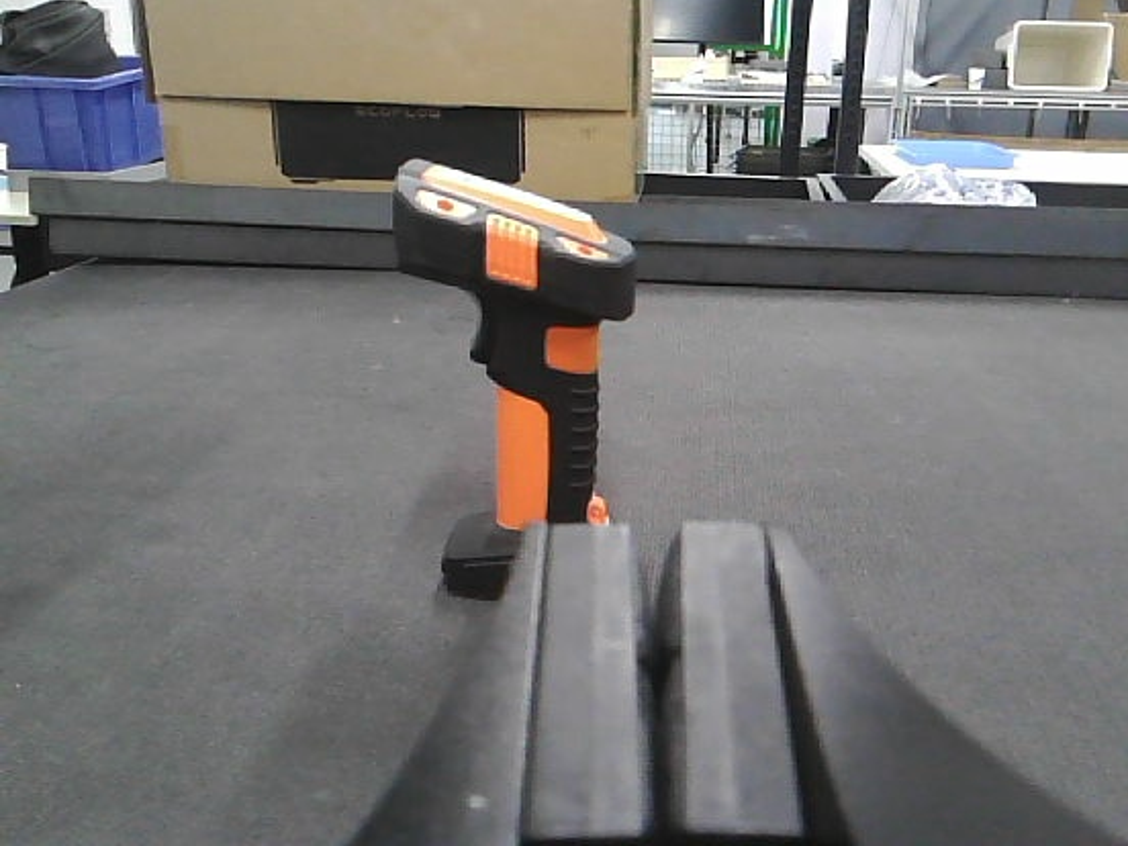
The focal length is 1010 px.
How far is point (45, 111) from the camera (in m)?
1.650
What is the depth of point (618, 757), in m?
0.077
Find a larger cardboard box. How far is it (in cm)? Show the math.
Position in the image: (315, 74)
Endpoints: (151, 71), (649, 84)
Apparent span = √((649 - 151)² + (84 - 71)²) = 498 px
Real span ≈ 48.0 cm
Depth = focal length × real span / apparent span = 1010 × 48.0 / 498 = 97.3 cm
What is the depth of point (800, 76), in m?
1.952
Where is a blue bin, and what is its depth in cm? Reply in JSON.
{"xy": [62, 121], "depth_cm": 165.6}
